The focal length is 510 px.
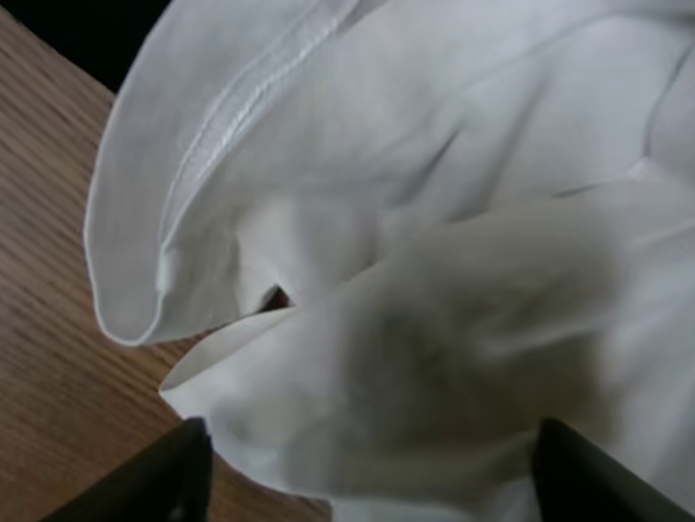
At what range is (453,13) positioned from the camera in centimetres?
11.1

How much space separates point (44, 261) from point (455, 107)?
106 mm

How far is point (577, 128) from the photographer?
0.121 m

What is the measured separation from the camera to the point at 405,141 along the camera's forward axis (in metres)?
0.117

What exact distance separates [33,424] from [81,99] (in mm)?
88

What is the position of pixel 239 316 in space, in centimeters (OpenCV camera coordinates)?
(-2.7, 1.4, 13.2)

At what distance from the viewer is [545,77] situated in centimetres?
11.7

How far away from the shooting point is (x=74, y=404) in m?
0.140

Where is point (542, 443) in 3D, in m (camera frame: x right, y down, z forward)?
(0.035, 0.033, 0.089)

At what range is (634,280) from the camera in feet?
0.415

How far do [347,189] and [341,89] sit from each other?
23 mm

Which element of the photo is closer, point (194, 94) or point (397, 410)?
point (194, 94)

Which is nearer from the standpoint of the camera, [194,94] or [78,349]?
[194,94]

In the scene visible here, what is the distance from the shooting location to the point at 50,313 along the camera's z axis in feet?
0.431

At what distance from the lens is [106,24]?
0.105 meters

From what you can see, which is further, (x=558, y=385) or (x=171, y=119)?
(x=558, y=385)

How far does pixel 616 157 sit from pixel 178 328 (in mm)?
118

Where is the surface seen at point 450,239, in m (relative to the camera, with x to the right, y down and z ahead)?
(0.026, -0.005, 0.124)

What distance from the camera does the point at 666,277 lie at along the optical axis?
128 millimetres

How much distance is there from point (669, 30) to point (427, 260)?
0.079m
